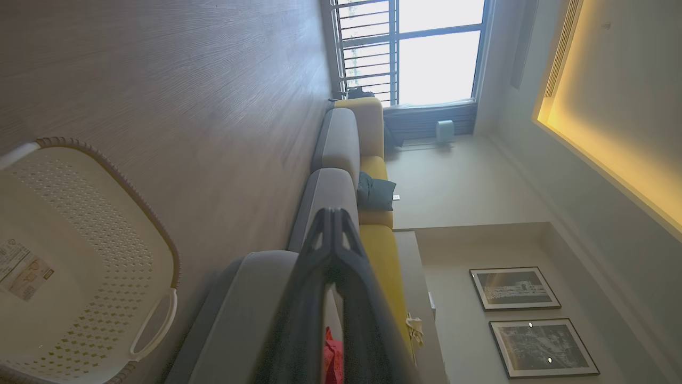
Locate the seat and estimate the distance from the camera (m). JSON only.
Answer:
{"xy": [240, 310], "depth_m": 0.609}

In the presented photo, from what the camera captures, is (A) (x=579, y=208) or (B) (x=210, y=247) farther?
(A) (x=579, y=208)

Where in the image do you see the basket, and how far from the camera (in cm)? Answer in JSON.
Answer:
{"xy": [106, 176], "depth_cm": 34.3}

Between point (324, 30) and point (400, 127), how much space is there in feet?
5.086

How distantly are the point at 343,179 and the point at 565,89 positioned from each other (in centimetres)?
251.8

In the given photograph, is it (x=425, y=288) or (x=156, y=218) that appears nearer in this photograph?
(x=156, y=218)

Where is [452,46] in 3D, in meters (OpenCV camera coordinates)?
(1.444, -1.755, 3.293)

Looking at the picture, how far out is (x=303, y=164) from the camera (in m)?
1.853

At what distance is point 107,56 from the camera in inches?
19.09

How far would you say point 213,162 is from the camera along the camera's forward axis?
0.816 metres

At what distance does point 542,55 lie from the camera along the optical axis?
2.530m

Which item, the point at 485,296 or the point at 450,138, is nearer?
the point at 485,296

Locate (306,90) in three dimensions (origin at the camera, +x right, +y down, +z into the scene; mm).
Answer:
(-260, -728, 2041)

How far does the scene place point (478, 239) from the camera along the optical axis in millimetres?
2407

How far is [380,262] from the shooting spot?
1827mm

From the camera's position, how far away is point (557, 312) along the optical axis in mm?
1905

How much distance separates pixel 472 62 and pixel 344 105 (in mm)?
1883

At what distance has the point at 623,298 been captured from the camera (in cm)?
169.4

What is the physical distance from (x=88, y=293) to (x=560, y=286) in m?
2.841
